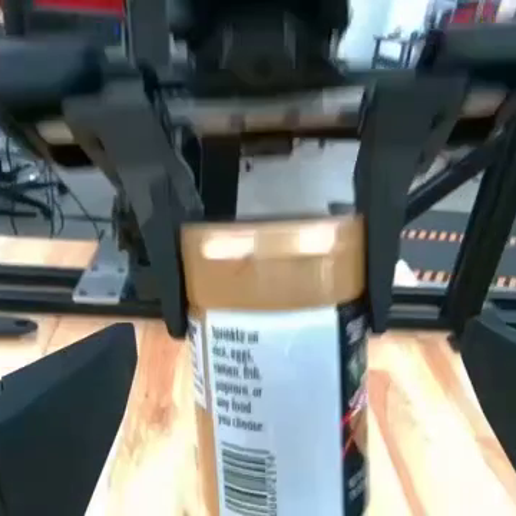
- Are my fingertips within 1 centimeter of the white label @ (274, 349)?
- Nope
